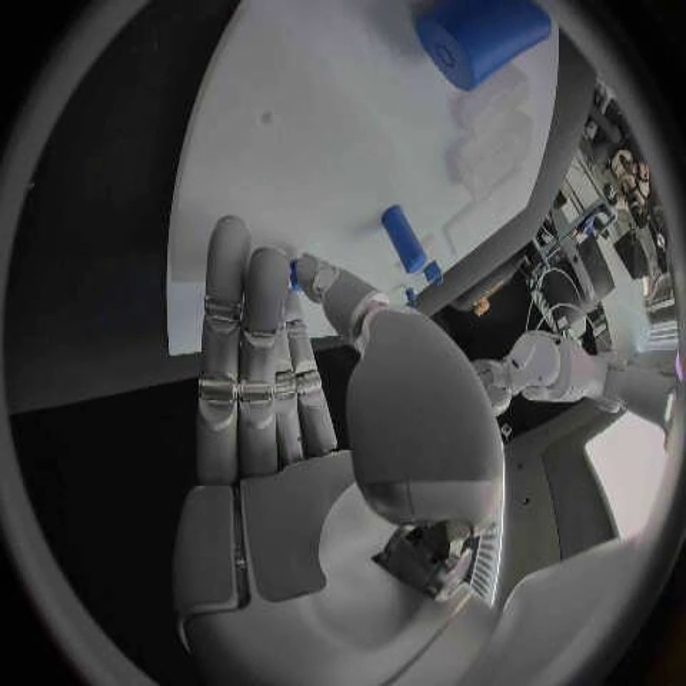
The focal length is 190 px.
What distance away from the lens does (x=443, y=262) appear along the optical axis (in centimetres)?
27.3

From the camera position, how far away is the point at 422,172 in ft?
0.371

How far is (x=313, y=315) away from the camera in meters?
0.234

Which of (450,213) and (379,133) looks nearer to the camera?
(379,133)

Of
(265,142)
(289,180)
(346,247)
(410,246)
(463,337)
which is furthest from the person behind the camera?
(463,337)

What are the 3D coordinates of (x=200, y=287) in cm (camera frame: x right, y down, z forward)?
(-9.6, -3.0, 11.4)

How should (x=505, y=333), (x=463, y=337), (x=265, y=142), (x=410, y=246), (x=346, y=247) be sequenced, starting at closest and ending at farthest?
(x=265, y=142)
(x=410, y=246)
(x=346, y=247)
(x=505, y=333)
(x=463, y=337)

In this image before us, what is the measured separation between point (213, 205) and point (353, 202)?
0.087 m

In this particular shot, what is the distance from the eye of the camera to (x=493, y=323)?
2.317 m

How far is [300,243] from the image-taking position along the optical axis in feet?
0.431

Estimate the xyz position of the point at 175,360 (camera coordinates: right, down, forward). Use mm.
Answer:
(-190, 18, 178)

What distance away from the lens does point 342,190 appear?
0.107 meters

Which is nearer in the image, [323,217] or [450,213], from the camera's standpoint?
[323,217]

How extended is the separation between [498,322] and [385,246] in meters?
3.124

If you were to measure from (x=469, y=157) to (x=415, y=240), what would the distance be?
0.087 metres

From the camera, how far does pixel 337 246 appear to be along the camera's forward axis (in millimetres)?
151

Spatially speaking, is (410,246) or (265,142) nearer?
(265,142)

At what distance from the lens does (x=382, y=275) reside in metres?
0.229

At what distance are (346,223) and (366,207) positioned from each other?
18 mm

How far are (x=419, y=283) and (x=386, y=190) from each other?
22.2 cm

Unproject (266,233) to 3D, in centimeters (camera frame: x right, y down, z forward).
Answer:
(-4.5, -5.5, 11.0)

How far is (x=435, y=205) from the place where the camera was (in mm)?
149
